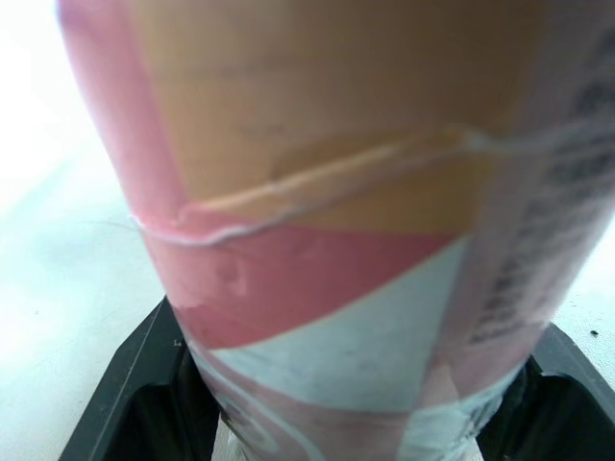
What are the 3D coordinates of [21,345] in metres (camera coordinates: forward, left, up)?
(0.119, 0.092, -0.038)

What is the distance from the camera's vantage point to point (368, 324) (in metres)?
0.051

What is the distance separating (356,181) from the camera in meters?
0.043

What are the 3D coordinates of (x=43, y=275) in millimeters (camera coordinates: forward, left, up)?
(143, 102, -18)

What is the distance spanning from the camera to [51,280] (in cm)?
14.0

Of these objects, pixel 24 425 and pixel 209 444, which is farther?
pixel 24 425

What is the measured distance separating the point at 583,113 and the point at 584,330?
0.087 m

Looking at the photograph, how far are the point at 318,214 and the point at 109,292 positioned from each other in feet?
0.380

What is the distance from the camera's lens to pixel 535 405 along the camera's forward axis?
0.062 m

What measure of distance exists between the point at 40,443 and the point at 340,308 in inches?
3.82

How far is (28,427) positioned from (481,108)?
0.129m

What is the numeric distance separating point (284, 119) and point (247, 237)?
1.6 centimetres

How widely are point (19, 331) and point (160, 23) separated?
0.128m

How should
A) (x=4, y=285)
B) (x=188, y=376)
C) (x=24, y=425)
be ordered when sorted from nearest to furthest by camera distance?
(x=188, y=376) < (x=24, y=425) < (x=4, y=285)

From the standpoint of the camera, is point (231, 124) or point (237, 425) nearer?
point (231, 124)

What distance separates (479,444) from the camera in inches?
2.78

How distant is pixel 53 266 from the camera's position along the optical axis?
0.146m

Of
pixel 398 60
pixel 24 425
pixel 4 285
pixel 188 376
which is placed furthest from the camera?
pixel 4 285

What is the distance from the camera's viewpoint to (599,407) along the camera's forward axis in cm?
5.6

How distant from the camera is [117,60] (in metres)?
0.046

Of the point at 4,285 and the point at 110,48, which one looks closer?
the point at 110,48

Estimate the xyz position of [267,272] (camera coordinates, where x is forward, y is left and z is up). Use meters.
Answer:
(0.051, 0.006, -0.006)

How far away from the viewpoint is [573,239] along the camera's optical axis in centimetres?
6.1
